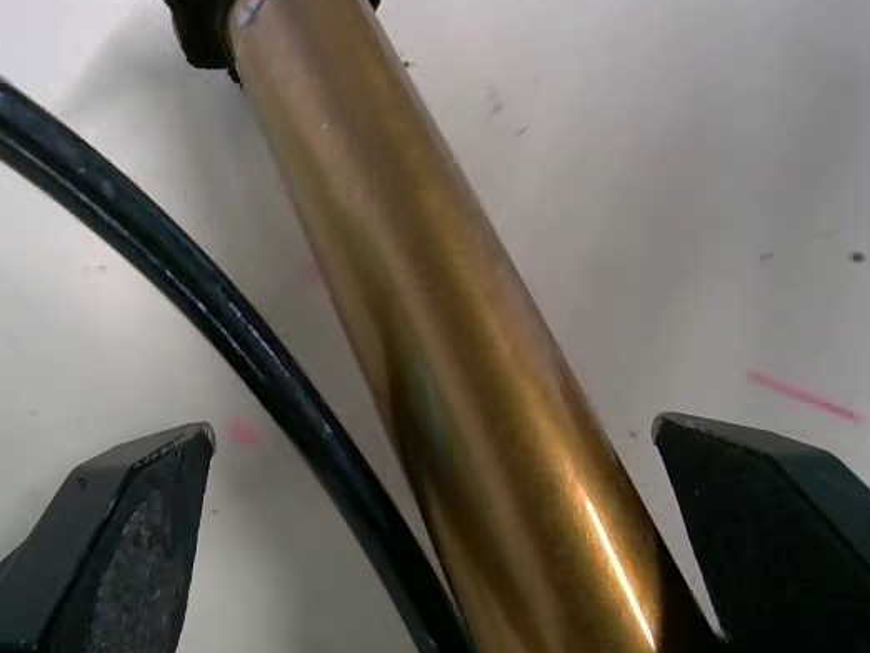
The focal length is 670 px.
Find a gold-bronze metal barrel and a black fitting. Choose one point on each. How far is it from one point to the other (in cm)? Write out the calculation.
Gold-bronze metal barrel: pixel (570, 593), depth: about 7.3 cm
Black fitting: pixel (204, 27), depth: about 11.7 cm
Offset in the image plane: about 10.0 cm
Depth offset = 11.7 - 7.3 = 4.4 cm
Distance = sqrt(offset in the image plane^2 + depth offset^2) = sqrt(10.0^2 + 4.4^2) = 10.9 cm
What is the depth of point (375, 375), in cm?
9.2
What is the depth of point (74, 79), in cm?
14.9
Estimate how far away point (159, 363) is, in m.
0.121
